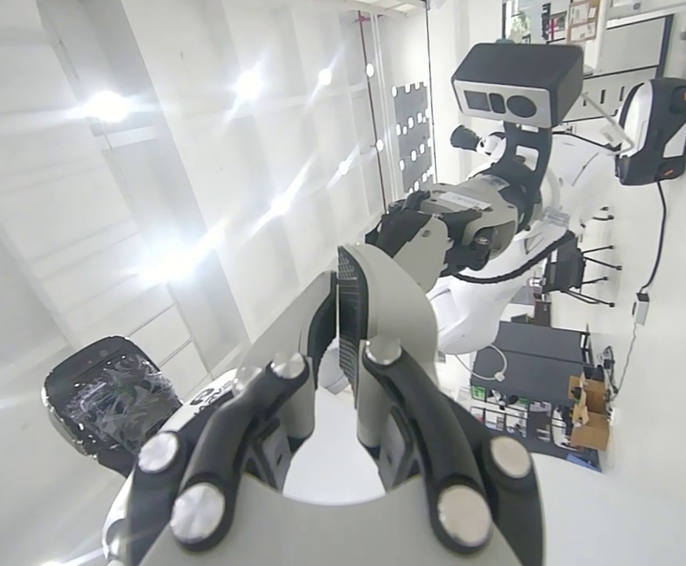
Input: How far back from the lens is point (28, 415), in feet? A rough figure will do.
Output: About 12 feet
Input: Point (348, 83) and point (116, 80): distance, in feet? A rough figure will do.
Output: About 14 feet
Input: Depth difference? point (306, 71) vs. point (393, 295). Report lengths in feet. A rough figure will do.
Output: About 18 feet
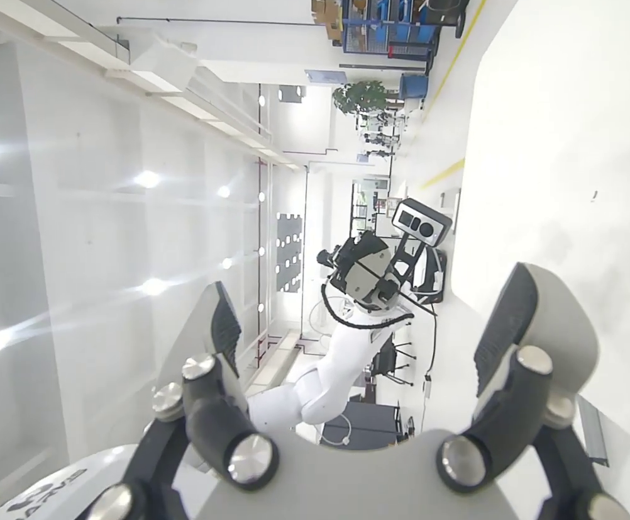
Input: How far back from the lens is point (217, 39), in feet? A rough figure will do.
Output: About 15 feet
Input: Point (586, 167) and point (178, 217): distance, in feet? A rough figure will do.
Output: About 21 feet
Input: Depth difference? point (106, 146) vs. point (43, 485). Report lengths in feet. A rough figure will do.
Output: About 14 feet
